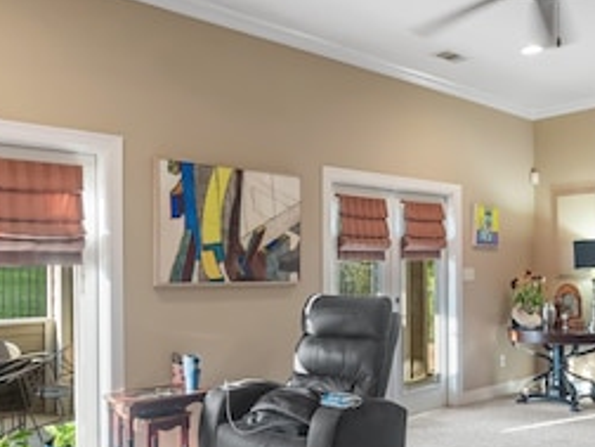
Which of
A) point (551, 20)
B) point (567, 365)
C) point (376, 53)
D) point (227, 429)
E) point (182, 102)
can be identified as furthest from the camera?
point (567, 365)

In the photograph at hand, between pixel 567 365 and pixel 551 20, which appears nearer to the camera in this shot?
pixel 551 20

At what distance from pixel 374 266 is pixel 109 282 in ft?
7.82

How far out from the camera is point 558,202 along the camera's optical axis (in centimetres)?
652

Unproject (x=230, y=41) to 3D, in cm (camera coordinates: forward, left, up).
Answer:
(435, 42, 118)

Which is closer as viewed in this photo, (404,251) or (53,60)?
(53,60)

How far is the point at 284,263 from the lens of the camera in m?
4.48

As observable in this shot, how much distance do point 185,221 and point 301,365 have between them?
3.71 ft

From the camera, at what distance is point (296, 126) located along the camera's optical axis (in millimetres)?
4691

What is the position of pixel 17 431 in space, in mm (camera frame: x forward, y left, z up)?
(3461, 1475, -1118)

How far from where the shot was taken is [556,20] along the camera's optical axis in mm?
2850

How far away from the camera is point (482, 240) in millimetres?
6024

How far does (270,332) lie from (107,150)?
5.26 ft

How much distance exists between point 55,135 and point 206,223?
1.01 meters

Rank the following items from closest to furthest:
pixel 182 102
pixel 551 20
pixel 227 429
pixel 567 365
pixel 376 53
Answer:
pixel 551 20
pixel 227 429
pixel 182 102
pixel 376 53
pixel 567 365

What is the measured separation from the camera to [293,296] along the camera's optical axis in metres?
4.56

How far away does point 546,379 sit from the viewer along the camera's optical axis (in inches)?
239

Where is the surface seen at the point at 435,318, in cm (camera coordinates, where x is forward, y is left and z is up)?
(577, -129, -88)

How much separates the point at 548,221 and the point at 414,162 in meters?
1.98

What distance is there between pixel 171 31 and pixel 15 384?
2227 millimetres

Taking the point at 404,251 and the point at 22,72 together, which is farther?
the point at 404,251

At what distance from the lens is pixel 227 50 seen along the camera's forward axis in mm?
4335

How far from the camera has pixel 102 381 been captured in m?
3.65
